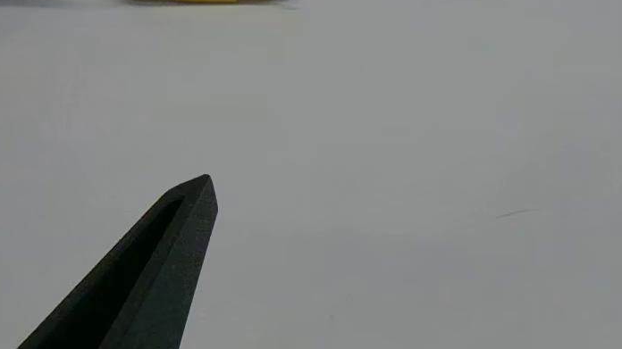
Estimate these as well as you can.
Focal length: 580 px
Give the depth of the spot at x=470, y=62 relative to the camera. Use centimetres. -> It's 43.9 cm away.
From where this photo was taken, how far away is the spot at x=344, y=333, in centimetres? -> Somewhere near 27.7 cm.
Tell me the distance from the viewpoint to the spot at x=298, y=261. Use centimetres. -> 30.8 cm, roughly.
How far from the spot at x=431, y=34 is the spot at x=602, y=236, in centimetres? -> About 23.0 cm.
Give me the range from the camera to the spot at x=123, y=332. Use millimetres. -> Maybe 91 mm.
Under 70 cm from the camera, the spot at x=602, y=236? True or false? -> True.
